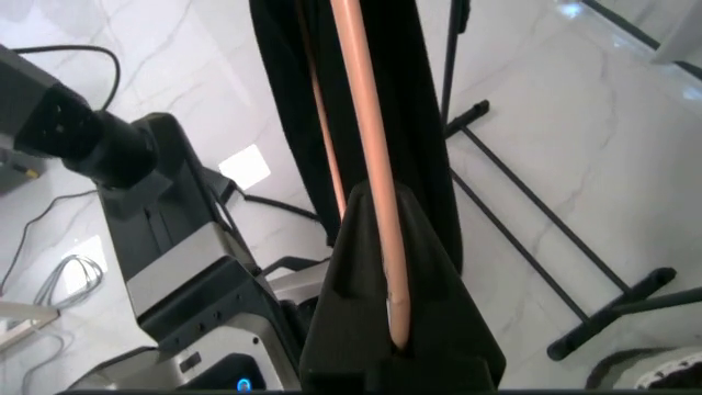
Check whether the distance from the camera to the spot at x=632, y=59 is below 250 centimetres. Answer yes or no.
Yes
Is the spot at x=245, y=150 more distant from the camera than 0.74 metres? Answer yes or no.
Yes
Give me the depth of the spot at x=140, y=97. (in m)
Approx. 1.589 metres
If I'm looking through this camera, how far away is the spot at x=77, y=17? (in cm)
Approx. 191.1 centimetres
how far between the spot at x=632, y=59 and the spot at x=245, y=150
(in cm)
Approx. 144.7 centimetres
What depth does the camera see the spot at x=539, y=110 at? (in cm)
Approx. 124.0 centimetres
